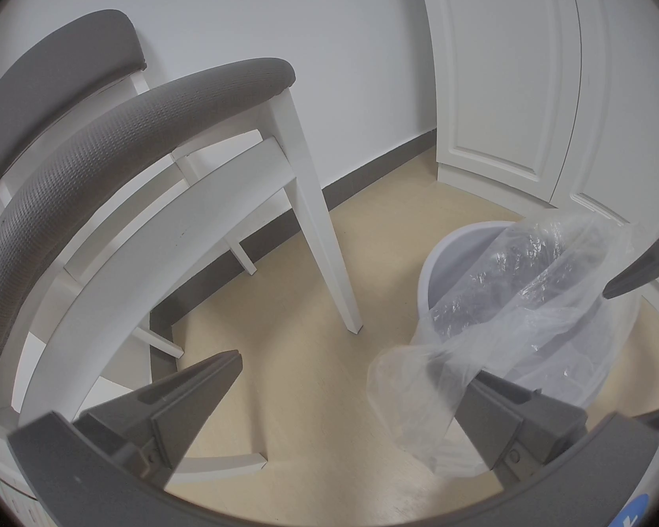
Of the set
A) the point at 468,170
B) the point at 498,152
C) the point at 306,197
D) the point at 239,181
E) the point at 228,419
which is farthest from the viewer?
the point at 468,170

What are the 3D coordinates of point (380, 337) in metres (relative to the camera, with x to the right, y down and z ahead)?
(0.104, 0.151, 0.396)

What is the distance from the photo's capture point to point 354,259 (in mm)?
550

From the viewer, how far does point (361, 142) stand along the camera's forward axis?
65.8 centimetres

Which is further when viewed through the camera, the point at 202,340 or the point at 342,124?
the point at 342,124

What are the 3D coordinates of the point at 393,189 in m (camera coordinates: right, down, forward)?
(0.243, -0.279, 0.728)

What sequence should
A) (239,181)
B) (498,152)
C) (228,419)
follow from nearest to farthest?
(239,181) < (228,419) < (498,152)

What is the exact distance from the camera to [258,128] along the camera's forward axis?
13.9 centimetres

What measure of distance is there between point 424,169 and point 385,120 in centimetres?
27.1

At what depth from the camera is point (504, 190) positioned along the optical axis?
0.49m

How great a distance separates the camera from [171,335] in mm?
519

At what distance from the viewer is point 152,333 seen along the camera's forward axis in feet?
1.31

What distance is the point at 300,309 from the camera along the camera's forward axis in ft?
1.59

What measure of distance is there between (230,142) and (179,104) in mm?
463

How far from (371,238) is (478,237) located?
0.38 metres

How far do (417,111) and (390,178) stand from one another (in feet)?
1.19

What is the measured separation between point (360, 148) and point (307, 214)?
0.62 m

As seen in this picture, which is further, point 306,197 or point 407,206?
point 407,206

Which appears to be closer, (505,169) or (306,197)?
(306,197)

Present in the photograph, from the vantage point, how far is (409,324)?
0.40 meters

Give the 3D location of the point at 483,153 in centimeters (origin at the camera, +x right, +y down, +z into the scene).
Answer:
(46.5, -33.0, 47.2)

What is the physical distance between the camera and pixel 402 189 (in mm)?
715

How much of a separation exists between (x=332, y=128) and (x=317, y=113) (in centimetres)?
7.3
